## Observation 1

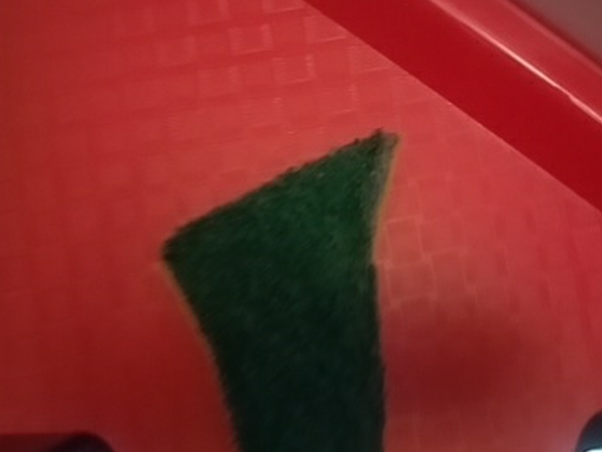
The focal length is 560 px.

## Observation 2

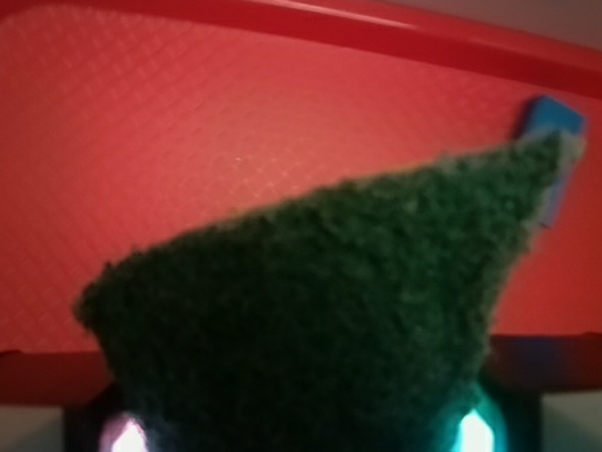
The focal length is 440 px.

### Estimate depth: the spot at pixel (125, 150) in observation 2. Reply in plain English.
Around 20.1 centimeters.

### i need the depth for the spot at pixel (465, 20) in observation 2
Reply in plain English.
Roughly 21.2 centimeters from the viewpoint.

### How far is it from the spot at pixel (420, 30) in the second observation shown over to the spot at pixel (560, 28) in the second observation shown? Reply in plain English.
Straight line: 7.1 centimeters.

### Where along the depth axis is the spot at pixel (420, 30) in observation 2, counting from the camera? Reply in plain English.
Estimated at 20.9 centimeters.

